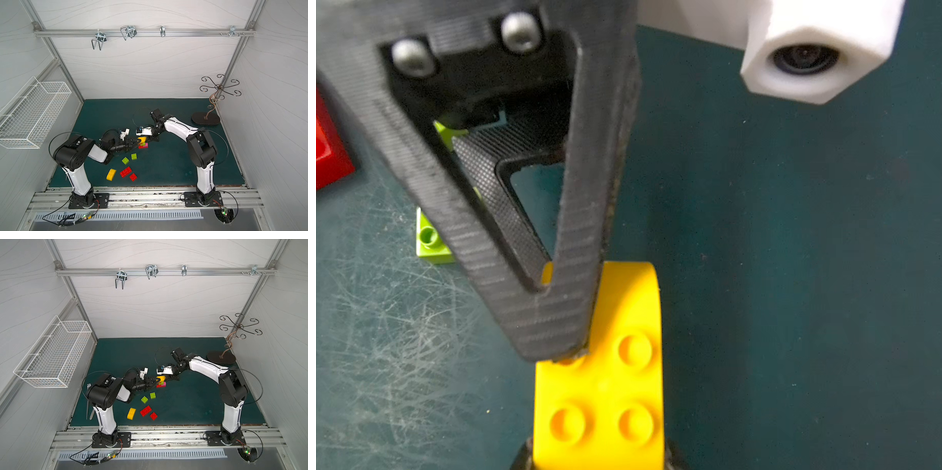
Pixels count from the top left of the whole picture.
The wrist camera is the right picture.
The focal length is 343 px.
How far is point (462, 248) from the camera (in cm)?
7.6
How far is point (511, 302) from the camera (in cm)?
7.9
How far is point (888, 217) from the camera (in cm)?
21.4
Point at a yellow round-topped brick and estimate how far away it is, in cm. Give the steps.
Pixel: (601, 407)
Edge pixels: (535, 384), (662, 384)
Size in the image = 662 - 535 = 127 px
Physical size ~ 3.3 cm
Distance = focal length * physical size / size in the image = 343 * 3.3 / 127 = 8.9 cm
